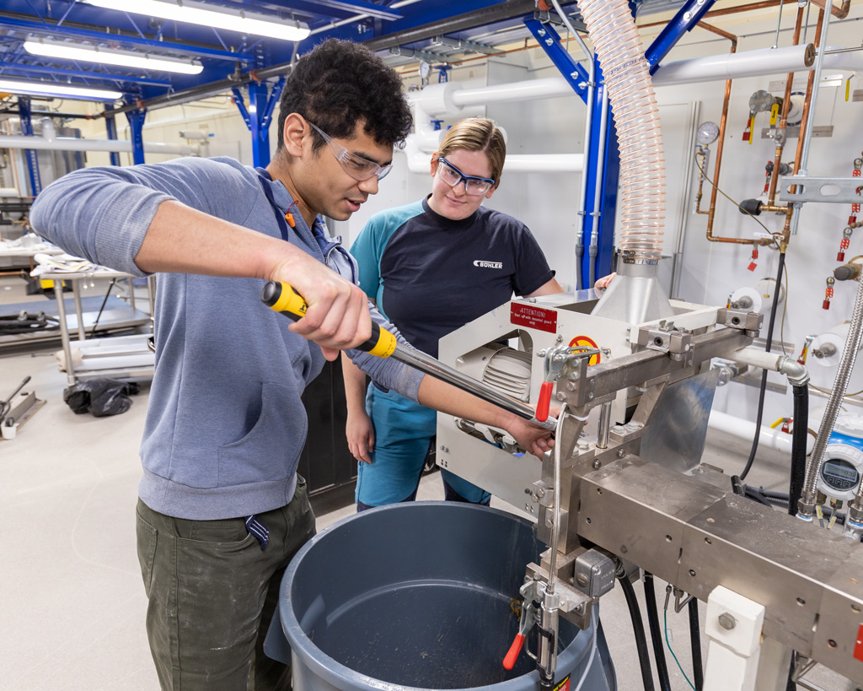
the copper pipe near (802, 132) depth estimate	2.3 m
